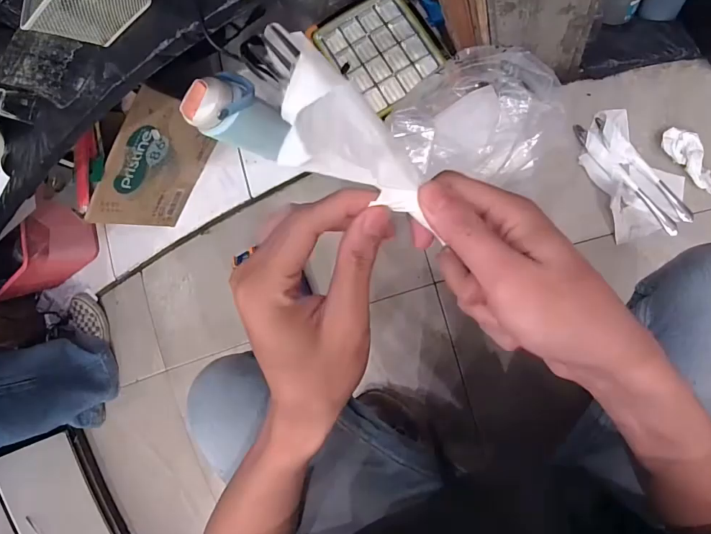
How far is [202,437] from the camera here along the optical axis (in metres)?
0.33

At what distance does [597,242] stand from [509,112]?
0.25 m

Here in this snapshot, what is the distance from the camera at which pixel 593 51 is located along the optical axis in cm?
56.9

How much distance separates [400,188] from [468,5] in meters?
0.33

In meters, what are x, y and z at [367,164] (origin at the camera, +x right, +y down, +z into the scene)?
(0.004, -0.044, 0.189)

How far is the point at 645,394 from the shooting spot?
0.18 metres

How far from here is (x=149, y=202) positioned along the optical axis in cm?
73.3

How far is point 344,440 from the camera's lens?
1.158 ft

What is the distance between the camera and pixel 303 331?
20.2 centimetres

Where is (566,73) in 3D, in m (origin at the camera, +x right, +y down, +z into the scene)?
(0.309, -0.316, 0.587)

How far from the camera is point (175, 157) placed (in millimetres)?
731

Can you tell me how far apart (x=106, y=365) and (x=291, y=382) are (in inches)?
36.40

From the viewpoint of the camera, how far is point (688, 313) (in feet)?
0.75

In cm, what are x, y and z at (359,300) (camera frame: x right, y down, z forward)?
(0.2, 1.6, 21.1)

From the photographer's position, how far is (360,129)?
0.621ft

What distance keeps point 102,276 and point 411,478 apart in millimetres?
889
